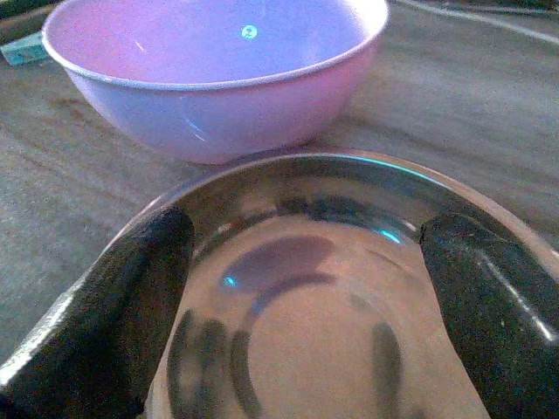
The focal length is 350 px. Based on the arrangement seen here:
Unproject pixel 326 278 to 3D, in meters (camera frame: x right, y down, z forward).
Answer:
(0.017, 0.027, 0.128)

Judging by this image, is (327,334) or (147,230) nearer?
(147,230)

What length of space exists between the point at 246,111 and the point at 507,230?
90 mm

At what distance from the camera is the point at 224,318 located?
0.389ft

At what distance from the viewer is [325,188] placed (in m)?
0.137

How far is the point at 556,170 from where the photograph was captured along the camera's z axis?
161 mm

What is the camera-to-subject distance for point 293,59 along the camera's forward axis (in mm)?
192

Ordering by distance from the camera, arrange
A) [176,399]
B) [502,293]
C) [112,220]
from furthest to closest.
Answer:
[112,220] → [176,399] → [502,293]

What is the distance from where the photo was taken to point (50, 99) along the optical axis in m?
0.224

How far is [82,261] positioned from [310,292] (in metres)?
0.087

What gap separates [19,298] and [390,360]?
128mm

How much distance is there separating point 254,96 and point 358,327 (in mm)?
82

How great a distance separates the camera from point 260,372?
0.108 m

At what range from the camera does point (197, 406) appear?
0.100 meters

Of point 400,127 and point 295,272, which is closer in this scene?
point 295,272

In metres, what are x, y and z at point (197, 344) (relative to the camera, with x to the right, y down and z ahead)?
(-0.026, 0.044, 0.112)

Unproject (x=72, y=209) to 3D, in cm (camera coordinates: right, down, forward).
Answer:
(-9.1, 0.2, 15.5)

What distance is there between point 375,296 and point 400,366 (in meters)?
0.023

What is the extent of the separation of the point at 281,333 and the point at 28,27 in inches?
12.07

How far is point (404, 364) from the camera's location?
0.109 metres

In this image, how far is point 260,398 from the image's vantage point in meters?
0.104

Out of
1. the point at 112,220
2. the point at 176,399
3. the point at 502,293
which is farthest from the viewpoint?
the point at 112,220

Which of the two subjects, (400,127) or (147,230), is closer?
(147,230)
